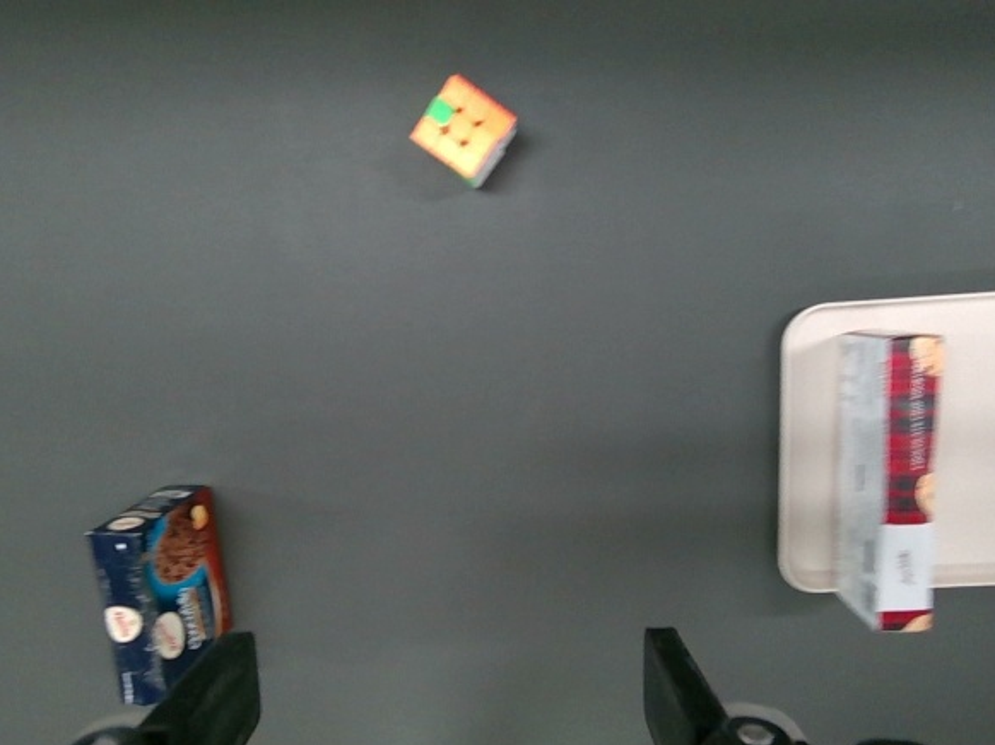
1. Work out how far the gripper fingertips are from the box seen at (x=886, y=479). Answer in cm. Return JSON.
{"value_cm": 45}
